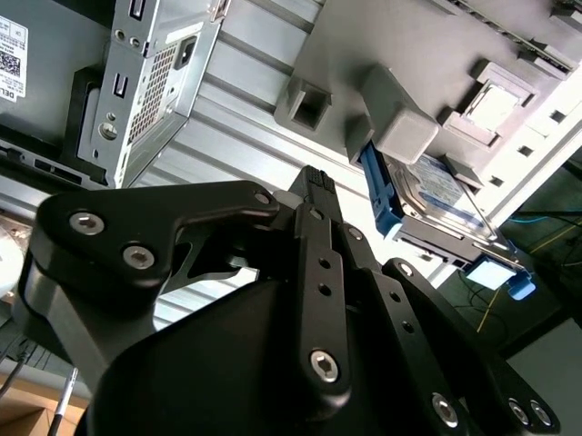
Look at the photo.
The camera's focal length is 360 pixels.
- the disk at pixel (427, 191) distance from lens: 0.271 m
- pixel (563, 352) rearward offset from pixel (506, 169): 1.175 m
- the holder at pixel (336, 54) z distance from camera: 0.317 m
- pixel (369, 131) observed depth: 0.315 m
